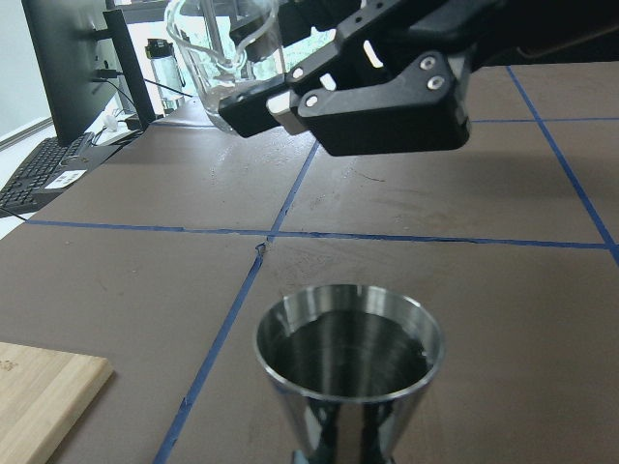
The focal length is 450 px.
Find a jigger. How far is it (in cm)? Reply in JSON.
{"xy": [351, 355], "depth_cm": 16.4}
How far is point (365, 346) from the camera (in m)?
0.16
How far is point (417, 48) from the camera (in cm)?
17.0
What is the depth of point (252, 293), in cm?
49.5
